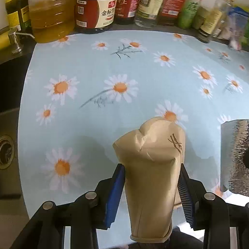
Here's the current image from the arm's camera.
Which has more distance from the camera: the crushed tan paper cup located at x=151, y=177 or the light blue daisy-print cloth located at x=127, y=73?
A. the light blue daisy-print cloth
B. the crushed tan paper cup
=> A
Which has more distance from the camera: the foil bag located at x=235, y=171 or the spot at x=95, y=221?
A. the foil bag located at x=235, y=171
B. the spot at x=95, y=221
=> A
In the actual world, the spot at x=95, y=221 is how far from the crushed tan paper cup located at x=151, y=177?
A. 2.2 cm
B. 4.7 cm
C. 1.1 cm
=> B
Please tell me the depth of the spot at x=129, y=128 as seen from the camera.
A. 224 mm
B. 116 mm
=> A
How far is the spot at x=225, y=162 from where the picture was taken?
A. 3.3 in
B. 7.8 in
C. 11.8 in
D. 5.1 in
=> D
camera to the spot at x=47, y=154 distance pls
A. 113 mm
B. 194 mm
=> B
